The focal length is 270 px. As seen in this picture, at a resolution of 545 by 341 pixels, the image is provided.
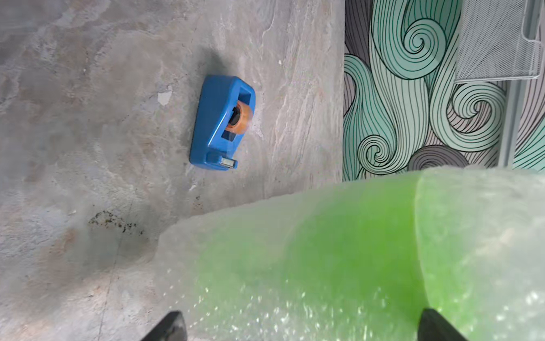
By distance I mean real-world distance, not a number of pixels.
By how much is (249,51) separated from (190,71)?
116mm

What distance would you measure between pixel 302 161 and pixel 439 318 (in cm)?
52.3

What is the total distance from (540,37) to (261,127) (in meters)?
0.63

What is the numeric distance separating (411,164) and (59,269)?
2.481 ft

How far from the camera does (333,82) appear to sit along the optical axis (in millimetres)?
684

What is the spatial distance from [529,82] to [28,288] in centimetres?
87.7

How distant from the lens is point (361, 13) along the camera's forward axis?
706mm

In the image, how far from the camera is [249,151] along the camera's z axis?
45.2 centimetres

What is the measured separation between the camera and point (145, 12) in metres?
0.30

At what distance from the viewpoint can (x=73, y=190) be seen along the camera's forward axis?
0.27 meters

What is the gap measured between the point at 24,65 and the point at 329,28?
1.869ft

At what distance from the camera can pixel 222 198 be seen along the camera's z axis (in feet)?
1.37

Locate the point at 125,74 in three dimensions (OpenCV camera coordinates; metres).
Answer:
(-0.148, -0.092, 0.294)

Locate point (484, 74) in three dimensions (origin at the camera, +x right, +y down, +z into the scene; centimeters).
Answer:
(49.8, -21.0, 57.7)

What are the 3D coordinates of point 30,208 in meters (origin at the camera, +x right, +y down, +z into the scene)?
(-0.198, 0.029, 0.252)

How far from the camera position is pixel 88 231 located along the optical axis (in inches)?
11.32

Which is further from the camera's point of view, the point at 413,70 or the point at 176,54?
the point at 413,70

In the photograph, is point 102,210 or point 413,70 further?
point 413,70

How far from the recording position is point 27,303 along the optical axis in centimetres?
26.0

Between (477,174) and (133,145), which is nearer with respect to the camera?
(477,174)

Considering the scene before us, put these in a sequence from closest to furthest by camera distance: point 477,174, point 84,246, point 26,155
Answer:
point 477,174, point 26,155, point 84,246

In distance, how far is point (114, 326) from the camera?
319 mm

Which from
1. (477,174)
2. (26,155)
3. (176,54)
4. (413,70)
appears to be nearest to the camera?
(477,174)
